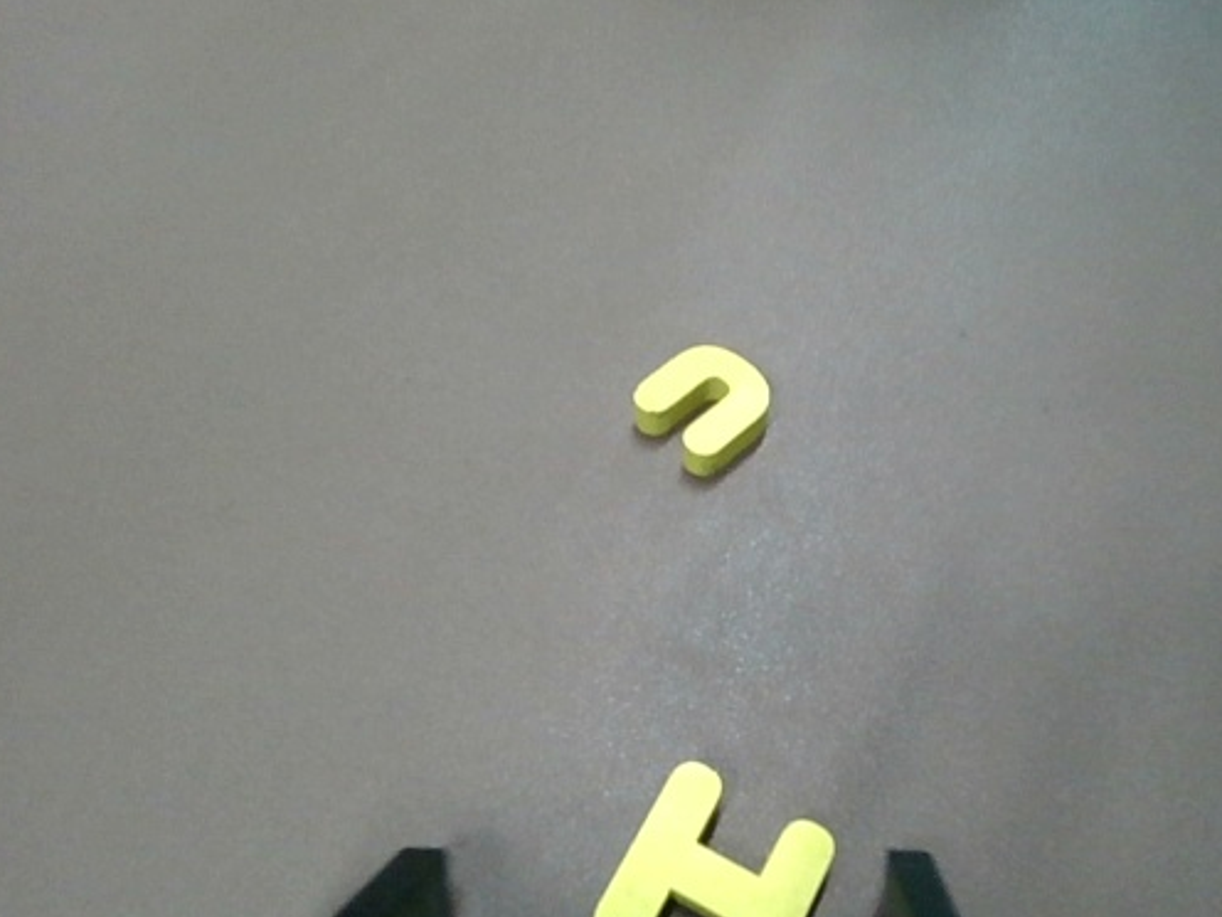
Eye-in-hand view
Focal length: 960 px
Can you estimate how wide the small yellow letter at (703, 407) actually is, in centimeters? 2.6 centimeters.
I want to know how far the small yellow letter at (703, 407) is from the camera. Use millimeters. 206 millimeters.
